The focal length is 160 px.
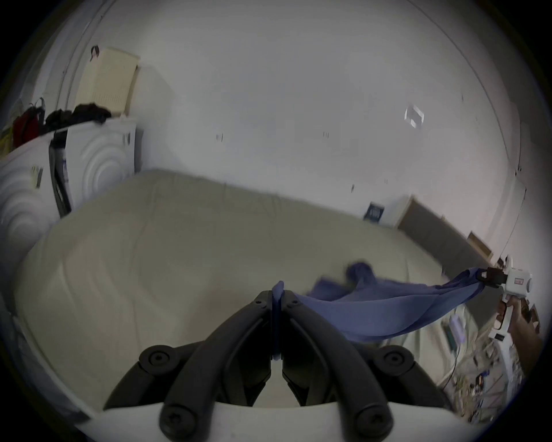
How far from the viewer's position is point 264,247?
0.443 metres

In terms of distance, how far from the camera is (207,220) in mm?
478

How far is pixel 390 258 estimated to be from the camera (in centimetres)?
53.9

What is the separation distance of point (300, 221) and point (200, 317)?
0.471 m

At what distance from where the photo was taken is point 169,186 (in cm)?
60.1

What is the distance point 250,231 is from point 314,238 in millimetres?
212

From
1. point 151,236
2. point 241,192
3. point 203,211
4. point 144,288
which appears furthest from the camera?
point 241,192

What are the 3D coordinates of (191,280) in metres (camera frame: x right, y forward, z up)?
(-0.179, 0.300, -0.124)

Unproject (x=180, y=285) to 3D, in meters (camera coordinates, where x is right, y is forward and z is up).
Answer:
(-0.196, 0.283, -0.130)

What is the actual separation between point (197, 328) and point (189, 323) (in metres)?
0.018

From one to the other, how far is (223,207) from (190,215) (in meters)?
0.125

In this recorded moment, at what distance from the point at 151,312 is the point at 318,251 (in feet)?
1.508

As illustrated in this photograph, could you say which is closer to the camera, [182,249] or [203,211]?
[182,249]

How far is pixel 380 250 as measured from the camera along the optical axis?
1.875 ft

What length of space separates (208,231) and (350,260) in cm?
44.1

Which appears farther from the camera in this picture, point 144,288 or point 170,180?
point 170,180

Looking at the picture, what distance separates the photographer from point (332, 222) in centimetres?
67.2

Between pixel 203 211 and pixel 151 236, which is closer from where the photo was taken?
pixel 151 236

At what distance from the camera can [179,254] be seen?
0.343 m

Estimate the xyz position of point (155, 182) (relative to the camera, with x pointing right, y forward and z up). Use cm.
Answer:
(-54.3, 59.5, 17.5)

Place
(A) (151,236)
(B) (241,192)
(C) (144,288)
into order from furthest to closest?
(B) (241,192), (A) (151,236), (C) (144,288)

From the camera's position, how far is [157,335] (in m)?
0.185

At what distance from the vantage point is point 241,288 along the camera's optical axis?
1.049ft
